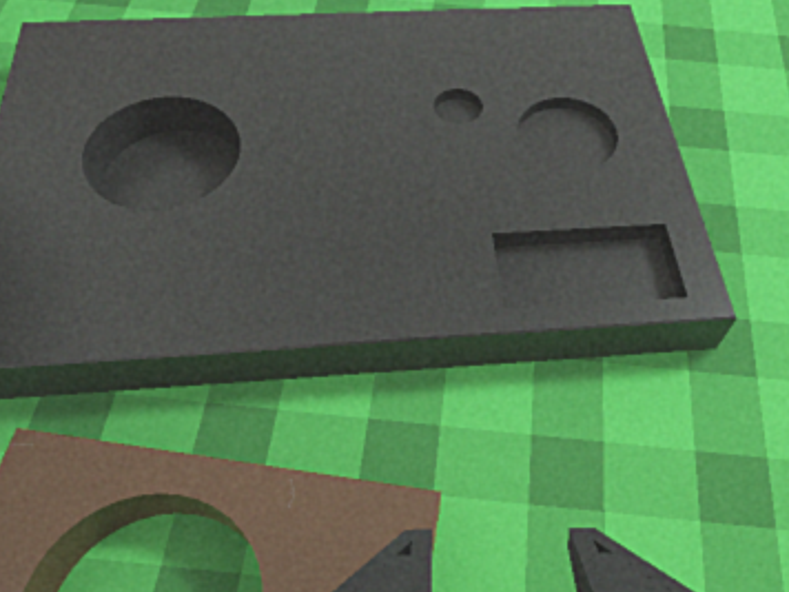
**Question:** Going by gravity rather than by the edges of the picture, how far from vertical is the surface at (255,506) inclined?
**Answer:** 90 deg

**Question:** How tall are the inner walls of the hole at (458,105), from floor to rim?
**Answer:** 4 mm

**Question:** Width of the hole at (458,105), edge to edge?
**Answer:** 14 mm

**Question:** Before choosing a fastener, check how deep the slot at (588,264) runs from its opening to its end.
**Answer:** 6 mm

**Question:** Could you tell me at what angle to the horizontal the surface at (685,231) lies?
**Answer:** 0 deg

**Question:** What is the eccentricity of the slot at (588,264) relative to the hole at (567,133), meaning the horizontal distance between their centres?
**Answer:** 44 mm

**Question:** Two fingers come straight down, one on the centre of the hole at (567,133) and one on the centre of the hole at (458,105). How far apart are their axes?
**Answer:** 31 mm

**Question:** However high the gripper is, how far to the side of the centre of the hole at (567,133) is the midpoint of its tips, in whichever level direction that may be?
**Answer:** 120 mm

